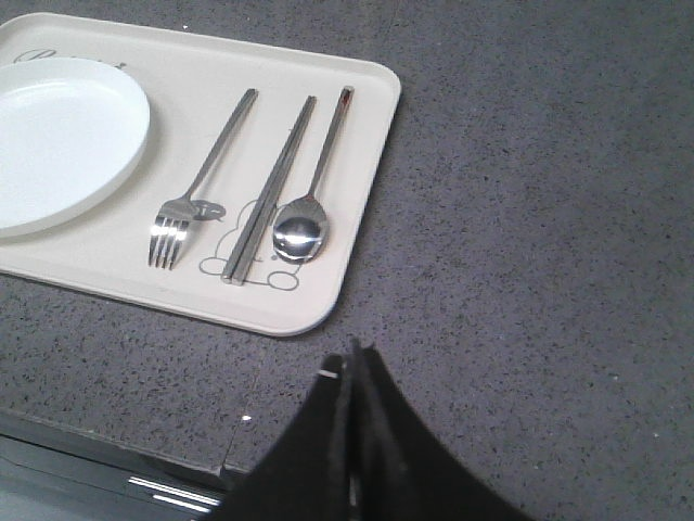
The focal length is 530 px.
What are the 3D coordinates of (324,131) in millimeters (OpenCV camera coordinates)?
(-15, -93, 430)

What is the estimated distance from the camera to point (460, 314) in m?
0.33

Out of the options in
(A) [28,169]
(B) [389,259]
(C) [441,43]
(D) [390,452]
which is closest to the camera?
(D) [390,452]

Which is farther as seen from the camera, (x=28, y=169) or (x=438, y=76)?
(x=438, y=76)

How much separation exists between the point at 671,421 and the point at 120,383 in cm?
30.6

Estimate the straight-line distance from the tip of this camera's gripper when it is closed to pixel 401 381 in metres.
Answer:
0.20

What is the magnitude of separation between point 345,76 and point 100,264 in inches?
10.00

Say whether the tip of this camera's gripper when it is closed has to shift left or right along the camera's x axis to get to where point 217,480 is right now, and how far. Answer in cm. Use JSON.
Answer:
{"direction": "left", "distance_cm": 6.9}

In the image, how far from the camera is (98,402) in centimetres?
30.2

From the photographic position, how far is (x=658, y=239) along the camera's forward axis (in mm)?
363

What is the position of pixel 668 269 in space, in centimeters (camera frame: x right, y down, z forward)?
(21.0, 1.4, 34.9)

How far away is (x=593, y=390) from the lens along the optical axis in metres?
0.30

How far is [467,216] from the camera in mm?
377

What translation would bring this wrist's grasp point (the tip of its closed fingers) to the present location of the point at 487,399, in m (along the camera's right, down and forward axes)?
(0.077, 0.053, 0.183)

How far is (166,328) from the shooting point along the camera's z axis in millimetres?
328

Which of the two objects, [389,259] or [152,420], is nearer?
[152,420]

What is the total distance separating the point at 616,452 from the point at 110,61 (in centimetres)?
49.0

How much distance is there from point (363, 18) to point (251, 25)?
11.0cm

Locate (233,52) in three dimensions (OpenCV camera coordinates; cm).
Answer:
(-9.9, -17.7, 48.6)

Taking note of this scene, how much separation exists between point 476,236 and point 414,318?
0.08 meters

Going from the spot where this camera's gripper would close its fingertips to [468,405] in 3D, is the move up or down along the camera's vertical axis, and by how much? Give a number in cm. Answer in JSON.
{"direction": "down", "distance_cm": 5.5}

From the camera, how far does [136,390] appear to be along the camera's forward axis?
1.002 feet

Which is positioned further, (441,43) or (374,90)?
(441,43)

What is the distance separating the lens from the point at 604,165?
1.326ft

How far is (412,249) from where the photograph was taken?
0.36 metres

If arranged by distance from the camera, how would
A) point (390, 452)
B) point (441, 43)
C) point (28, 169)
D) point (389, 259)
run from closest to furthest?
point (390, 452), point (389, 259), point (28, 169), point (441, 43)

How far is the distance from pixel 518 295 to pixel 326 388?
10.57 inches
